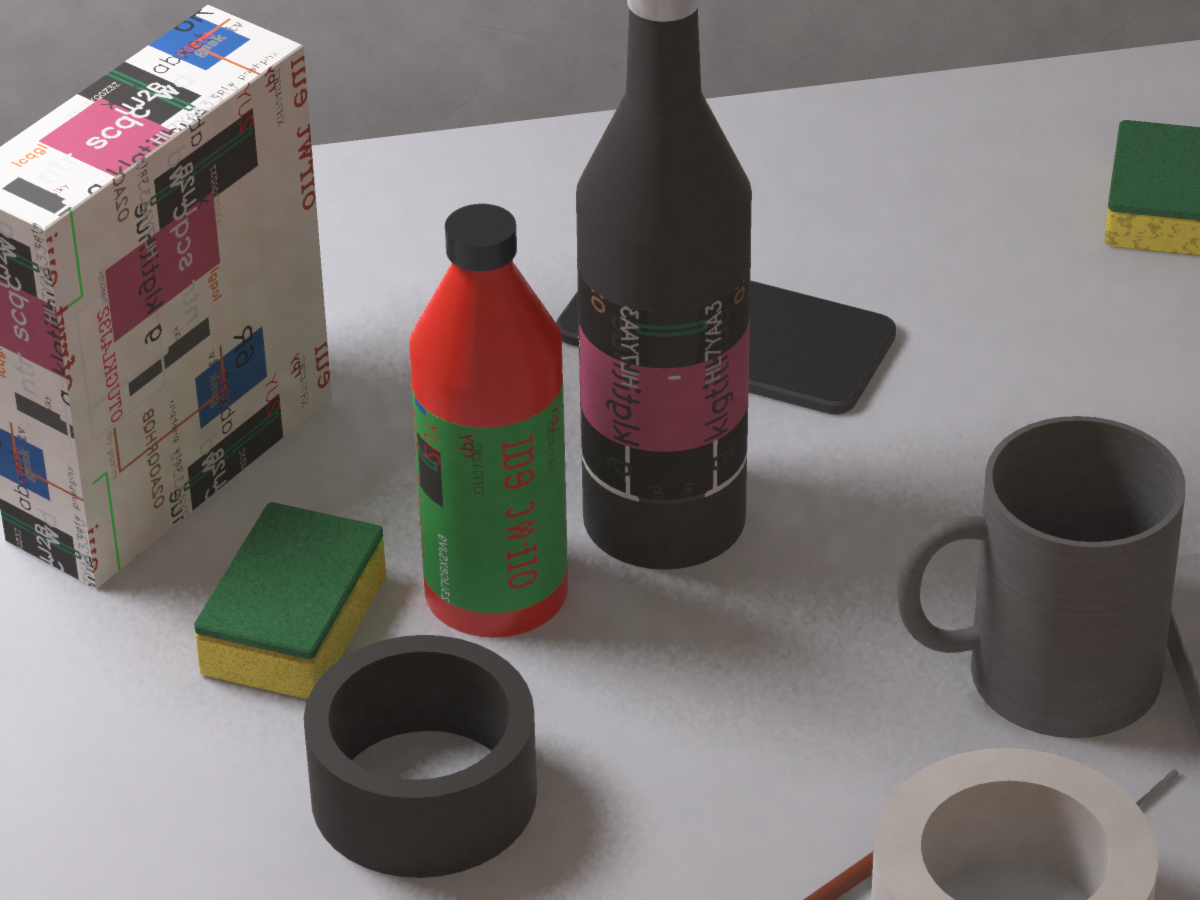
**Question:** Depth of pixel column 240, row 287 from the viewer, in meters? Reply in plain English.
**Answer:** From the lens, pixel column 240, row 287 is about 1.63 metres away.

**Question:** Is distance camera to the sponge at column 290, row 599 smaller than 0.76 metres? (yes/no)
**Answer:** No.

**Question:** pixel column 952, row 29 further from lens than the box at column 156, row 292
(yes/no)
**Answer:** Yes.

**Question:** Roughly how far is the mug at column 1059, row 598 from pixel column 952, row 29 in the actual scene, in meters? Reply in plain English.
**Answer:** Pixel column 952, row 29 lies at a distance from the mug at column 1059, row 598 of about 0.84 metres.

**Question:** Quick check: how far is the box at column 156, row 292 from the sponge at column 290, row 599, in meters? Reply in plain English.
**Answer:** The Euclidean distance from the box at column 156, row 292 to the sponge at column 290, row 599 measures 0.15 metres.

